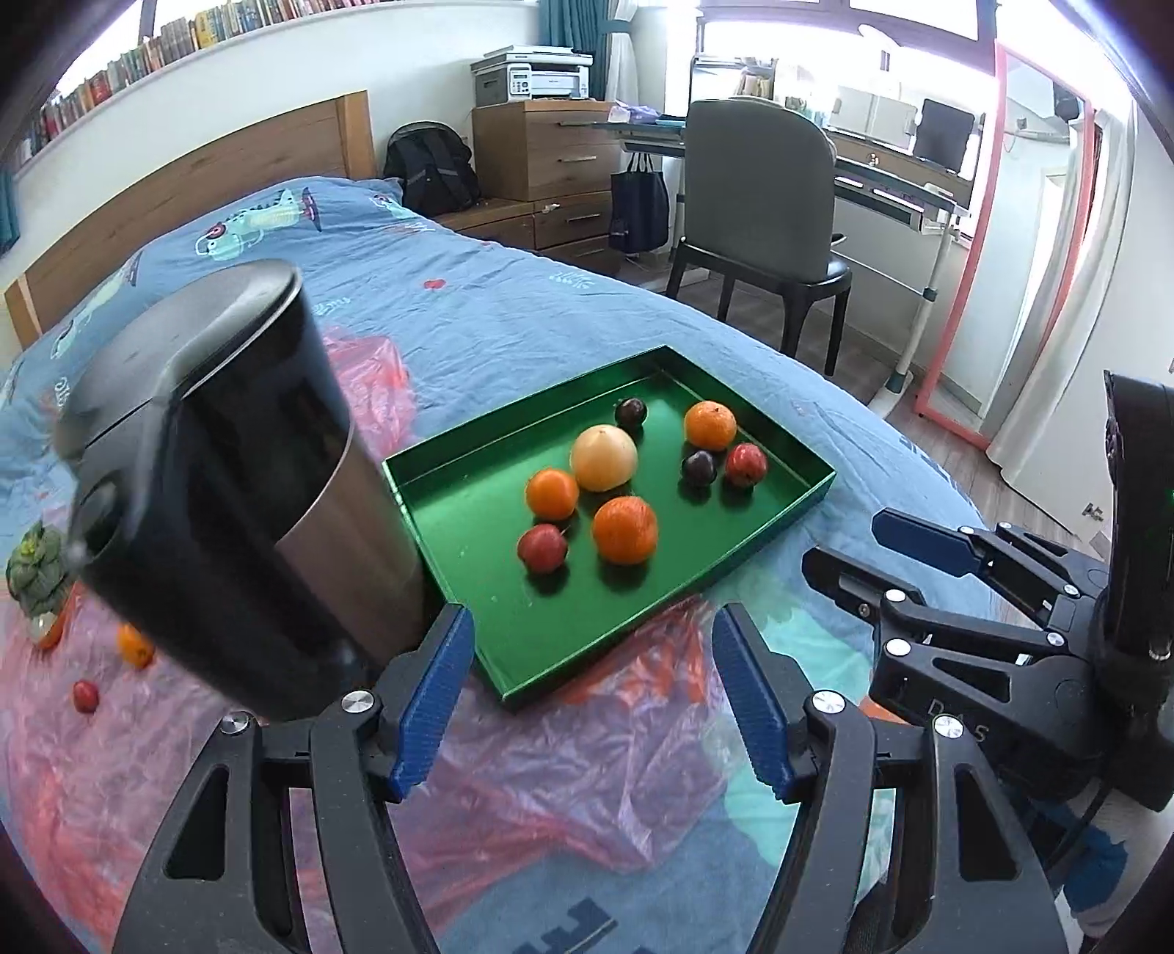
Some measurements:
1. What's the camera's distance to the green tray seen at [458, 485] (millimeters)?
The camera is 360 millimeters from the green tray seen at [458, 485].
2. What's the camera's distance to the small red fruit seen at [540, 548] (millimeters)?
The camera is 289 millimeters from the small red fruit seen at [540, 548].
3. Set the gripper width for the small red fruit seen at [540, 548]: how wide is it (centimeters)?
Close to 3.1 centimeters.
